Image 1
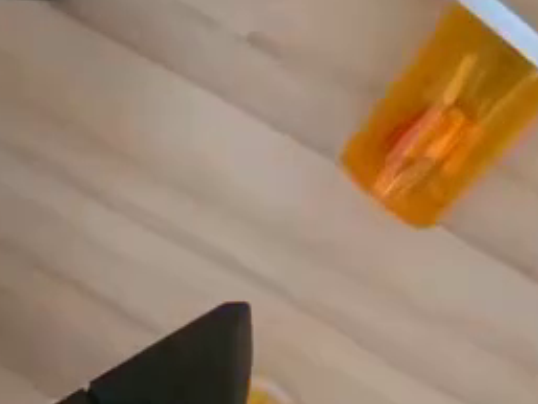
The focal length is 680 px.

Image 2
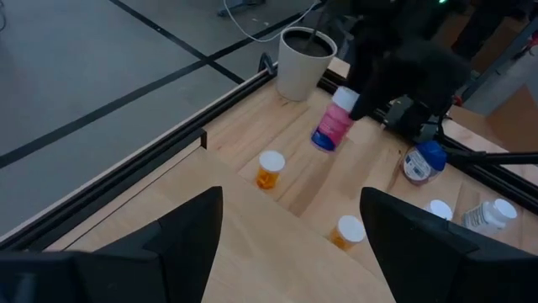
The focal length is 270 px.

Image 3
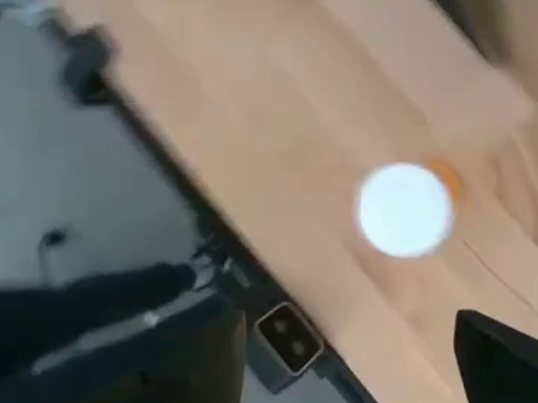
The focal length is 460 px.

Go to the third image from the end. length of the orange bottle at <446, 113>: 75 mm
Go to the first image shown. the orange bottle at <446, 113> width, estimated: 44 mm
